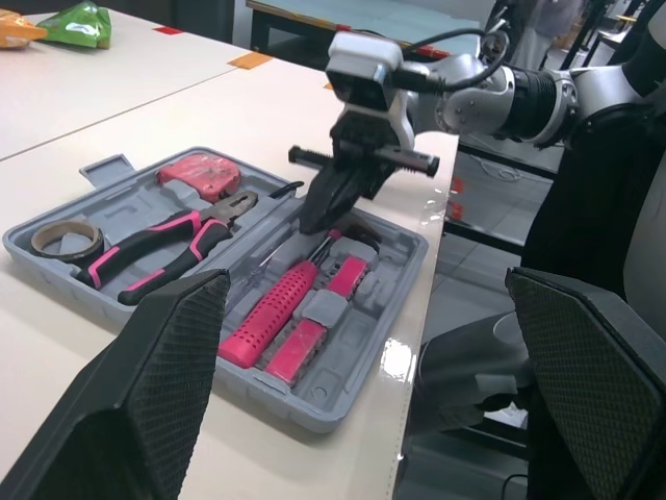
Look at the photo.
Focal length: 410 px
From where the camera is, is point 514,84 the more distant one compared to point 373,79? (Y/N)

Y.

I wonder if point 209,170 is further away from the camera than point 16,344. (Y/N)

Y.

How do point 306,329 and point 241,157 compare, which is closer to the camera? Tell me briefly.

Point 306,329 is the nearer one.

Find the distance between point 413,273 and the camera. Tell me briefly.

I'd say 313 millimeters.

